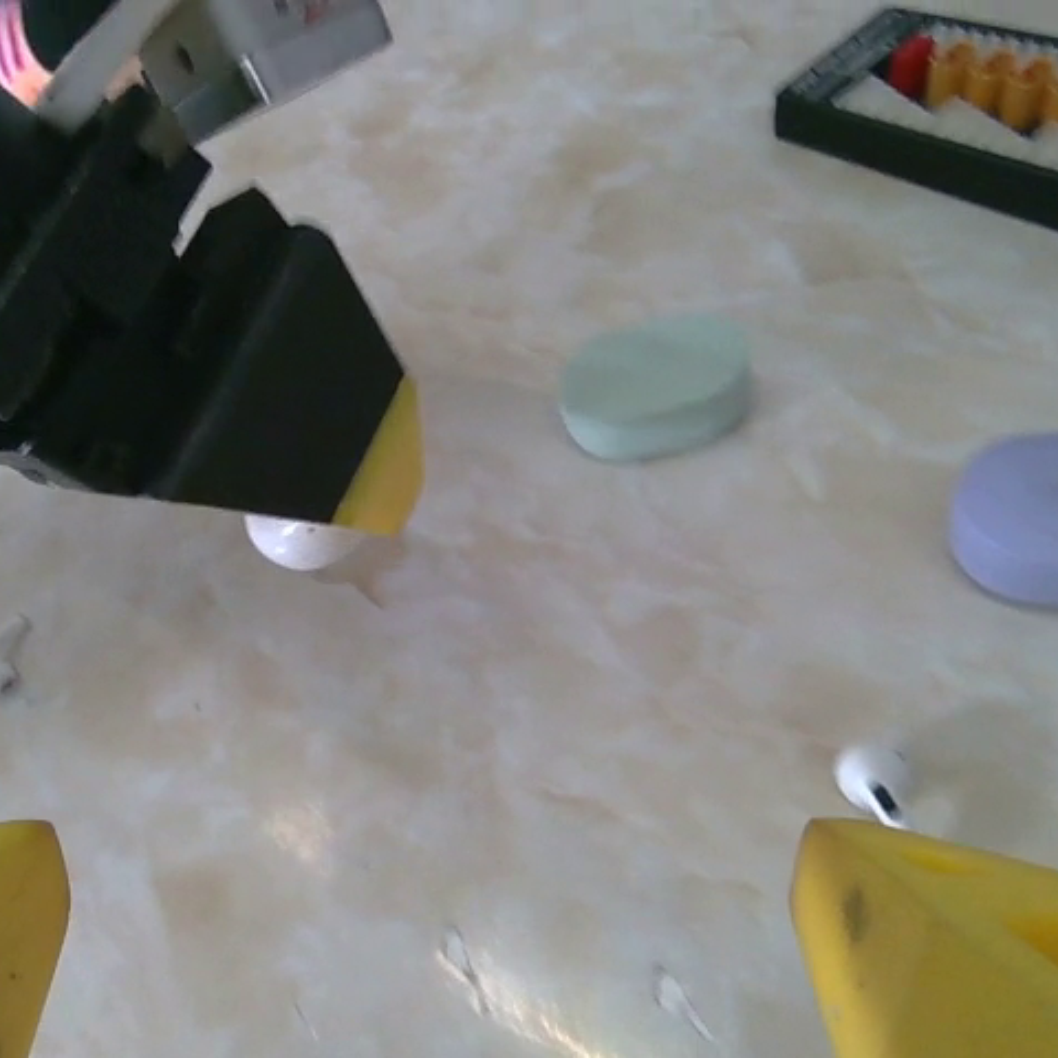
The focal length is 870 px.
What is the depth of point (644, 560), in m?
0.26
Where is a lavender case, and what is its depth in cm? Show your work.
Position in the image: (1043, 519)
Opposite edges: (1039, 435), (1039, 605)
Size in the image = 605 − 435 = 170 px
Real size ≈ 4.2 cm
Distance from the camera = focal length × real size / size in the image = 870 × 4.2 / 170 = 21.5 cm
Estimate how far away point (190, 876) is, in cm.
24.6
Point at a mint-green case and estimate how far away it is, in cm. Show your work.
Position in the image: (657, 386)
Opposite edges: (561, 410), (750, 368)
Size in the image = √((750 − 561)² + (410 − 368)²) = 194 px
Real size ≈ 5.7 cm
Distance from the camera = focal length × real size / size in the image = 870 × 5.7 / 194 = 25.6 cm
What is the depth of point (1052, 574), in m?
0.20
